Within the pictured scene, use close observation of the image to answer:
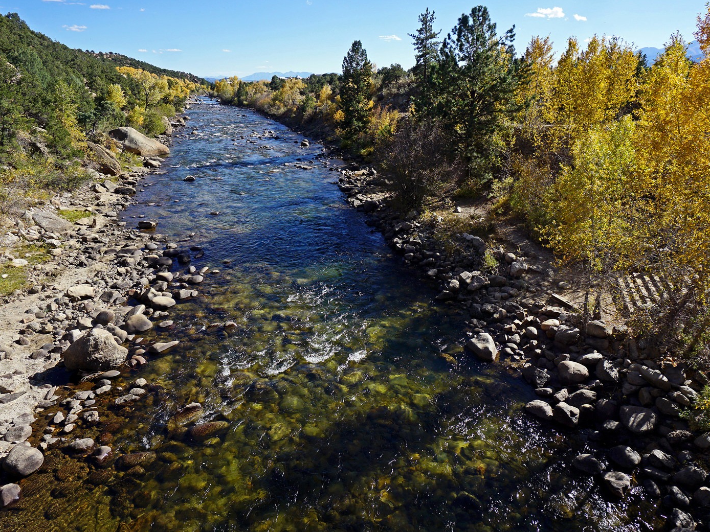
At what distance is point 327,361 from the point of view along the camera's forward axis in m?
13.2

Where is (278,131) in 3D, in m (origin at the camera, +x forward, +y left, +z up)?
(64.48, 12.69, 23.14)

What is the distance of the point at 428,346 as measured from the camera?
1388cm

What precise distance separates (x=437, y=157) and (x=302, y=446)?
20194mm

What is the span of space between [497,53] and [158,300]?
25.0m

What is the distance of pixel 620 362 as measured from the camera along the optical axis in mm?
11526

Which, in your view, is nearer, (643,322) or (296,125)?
(643,322)

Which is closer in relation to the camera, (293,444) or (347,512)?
(347,512)

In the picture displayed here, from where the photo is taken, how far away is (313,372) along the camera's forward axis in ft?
41.4

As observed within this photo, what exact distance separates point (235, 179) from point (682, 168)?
33.9 metres

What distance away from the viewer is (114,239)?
2223cm

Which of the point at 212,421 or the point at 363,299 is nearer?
the point at 212,421

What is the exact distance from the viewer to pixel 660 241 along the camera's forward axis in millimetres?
11749

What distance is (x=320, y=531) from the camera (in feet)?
26.6

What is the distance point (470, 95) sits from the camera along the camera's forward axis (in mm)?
24632

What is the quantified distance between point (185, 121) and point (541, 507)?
266ft

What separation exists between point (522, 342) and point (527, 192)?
10.7m

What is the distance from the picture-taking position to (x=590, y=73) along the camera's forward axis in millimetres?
20827

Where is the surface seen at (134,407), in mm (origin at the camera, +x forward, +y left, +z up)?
(11418, 6338, -4112)

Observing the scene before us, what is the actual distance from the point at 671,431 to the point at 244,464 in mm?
11212

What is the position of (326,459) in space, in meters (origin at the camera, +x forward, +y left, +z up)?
(9.69, 0.68, -4.98)

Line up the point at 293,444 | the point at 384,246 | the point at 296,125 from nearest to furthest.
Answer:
the point at 293,444 < the point at 384,246 < the point at 296,125

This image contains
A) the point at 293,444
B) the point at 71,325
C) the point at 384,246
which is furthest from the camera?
the point at 384,246
